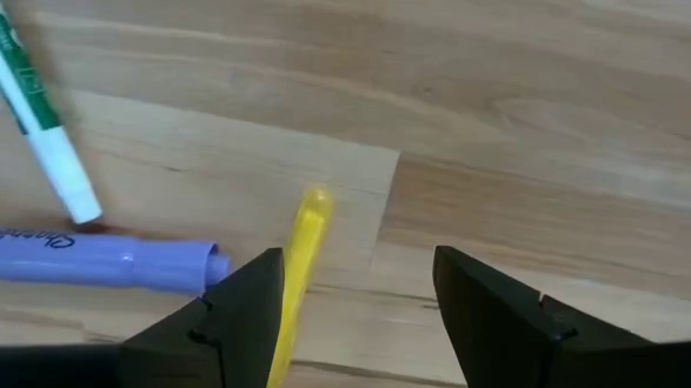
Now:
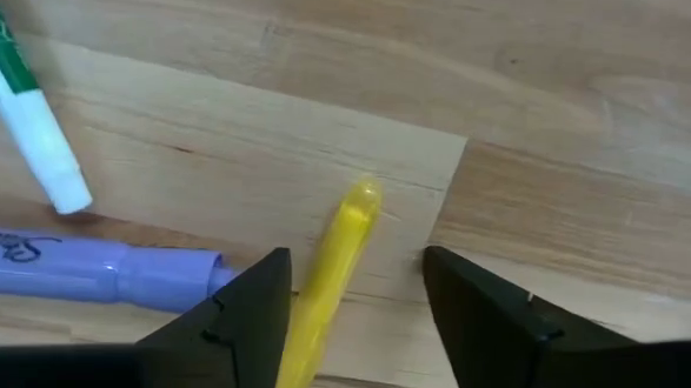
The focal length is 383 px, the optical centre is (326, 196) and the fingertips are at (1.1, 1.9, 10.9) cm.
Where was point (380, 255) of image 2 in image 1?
[336, 251]
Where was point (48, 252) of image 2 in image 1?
[71, 250]
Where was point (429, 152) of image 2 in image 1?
[369, 164]
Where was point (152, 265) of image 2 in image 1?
[158, 255]
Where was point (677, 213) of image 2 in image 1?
[581, 207]
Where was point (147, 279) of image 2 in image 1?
[155, 267]
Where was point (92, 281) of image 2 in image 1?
[108, 270]
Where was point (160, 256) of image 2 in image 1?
[165, 247]
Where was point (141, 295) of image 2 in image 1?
[151, 281]
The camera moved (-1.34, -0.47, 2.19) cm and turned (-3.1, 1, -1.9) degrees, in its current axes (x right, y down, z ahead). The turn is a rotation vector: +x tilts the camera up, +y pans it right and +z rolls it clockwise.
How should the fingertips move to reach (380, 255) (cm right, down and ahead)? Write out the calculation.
Same point in image 1: (336, 251)
Lens distortion: small
With the camera's turn undone = (336, 251) rotated by (3.1, -1, 1.9) degrees = (328, 230)
Disparity in x = 328 − 380 = -52 px
Pixels from centre = 328 − 326 = 2 px
Depth = (focal length × move right − pixels from centre × move ahead) ÷ disparity = (383 × (-1.34) − 2 × 2.19) ÷ (-52) = (-513.22 − 4.38) ÷ (-52) = -517.6 ÷ (-52) = 10.0 cm
Right of the camera = (x − centre x) × depth ÷ focal length = (380 − 326) × 10.0 ÷ 383 = 1.4 cm
Down from the camera = (y − centre y) × depth ÷ focal length = (255 − 196) × 10.0 ÷ 383 = 1.5 cm
From the fingertips = (right, down, depth) − fingertips = (1.4, 1.5, 10.0) − (1.1, 1.9, 10.9) = (0.3, -0.4, -0.9) cm
Would closing now pinch that exact spot? yes
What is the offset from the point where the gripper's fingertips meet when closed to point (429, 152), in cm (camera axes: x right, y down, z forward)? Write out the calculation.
Same point in image 1: (369, 164)
Lens distortion: small
With the camera's turn undone = (369, 164) rotated by (3.1, -1, 1.9) degrees = (364, 144)
Disparity in x = 364 − 429 = -65 px
Pixels from centre = 364 − 326 = 38 px
Depth = (focal length × move right − pixels from centre × move ahead) ÷ disparity = (383 × (-1.34) − 38 × 2.19) ÷ (-65) = (-513.22 − 83.22) ÷ (-65) = -596.44 ÷ (-65) = 9.2 cm
Right of the camera = (x − centre x) × depth ÷ focal length = (429 − 326) × 9.2 ÷ 383 = 2.5 cm
Down from the camera = (y − centre y) × depth ÷ focal length = (152 − 196) × 9.2 ÷ 383 = -1.1 cm
From the fingertips = (right, down, depth) − fingertips = (2.5, -1.1, 9.2) − (1.1, 1.9, 10.9) = (1.4, -3.0, -1.7) cm
Would closing now pinch that exact spot? no
